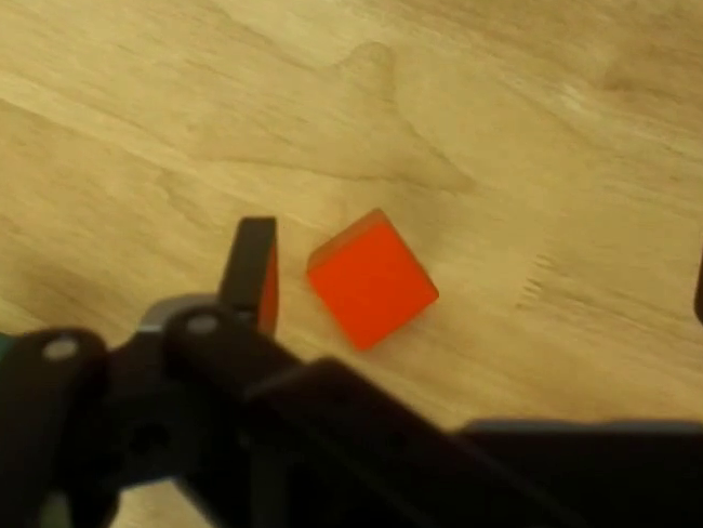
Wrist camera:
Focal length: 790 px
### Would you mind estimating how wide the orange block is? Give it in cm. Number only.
3.3

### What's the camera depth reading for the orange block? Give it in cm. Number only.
26.1

